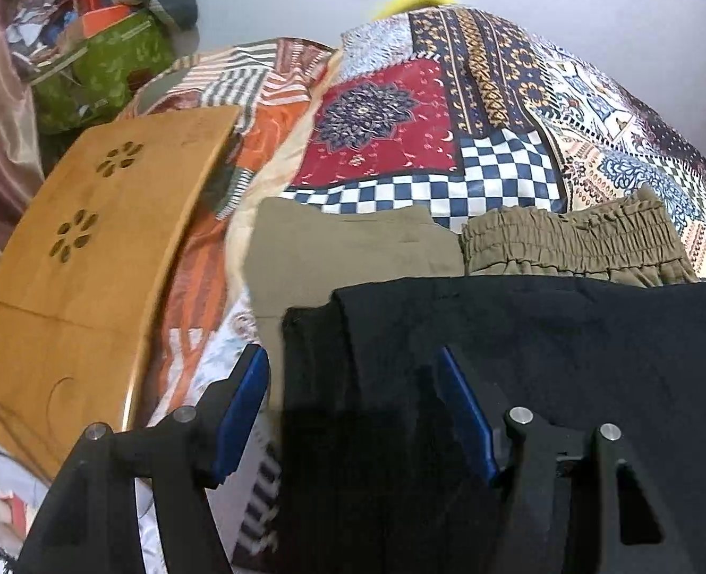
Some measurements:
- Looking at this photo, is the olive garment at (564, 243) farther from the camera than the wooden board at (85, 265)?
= No.
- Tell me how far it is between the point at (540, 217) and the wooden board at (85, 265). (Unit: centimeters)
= 41.4
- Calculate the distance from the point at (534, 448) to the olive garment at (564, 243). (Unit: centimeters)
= 17.1
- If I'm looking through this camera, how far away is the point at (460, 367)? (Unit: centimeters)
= 9.3
